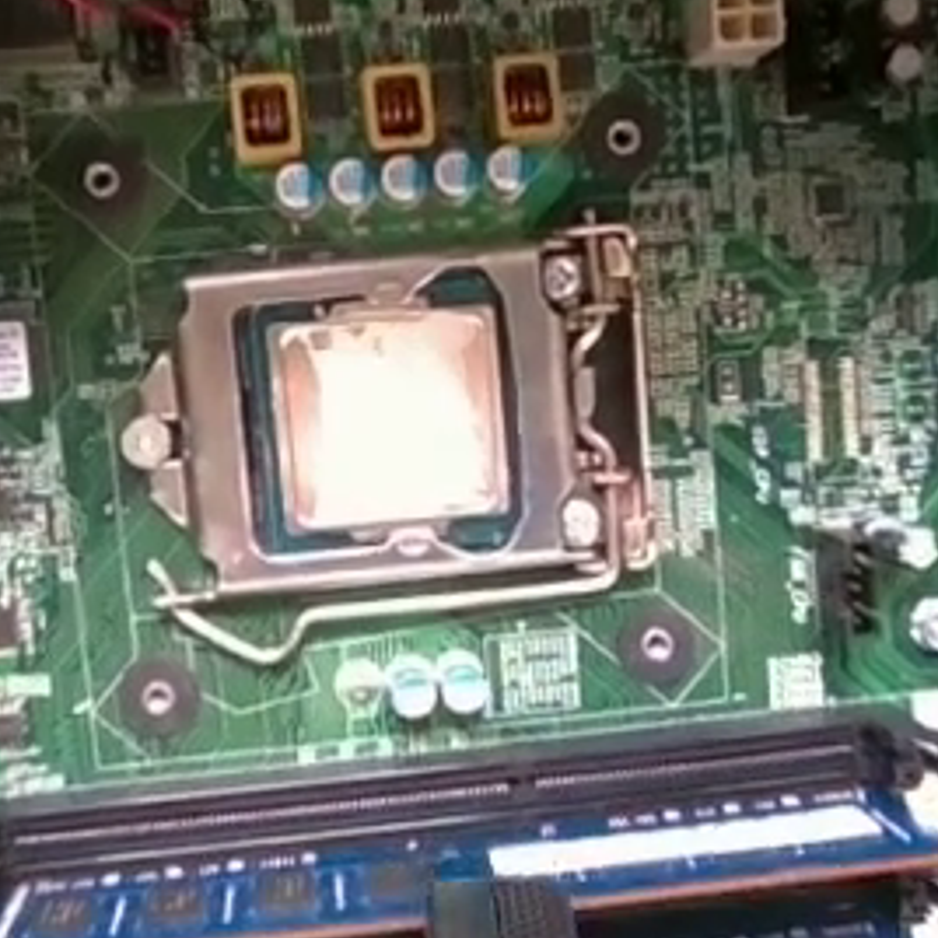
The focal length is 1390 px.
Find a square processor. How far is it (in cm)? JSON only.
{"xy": [390, 393], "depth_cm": 19.8}
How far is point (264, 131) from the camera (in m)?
0.193
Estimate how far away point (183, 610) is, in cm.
20.1
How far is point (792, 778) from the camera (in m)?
0.205
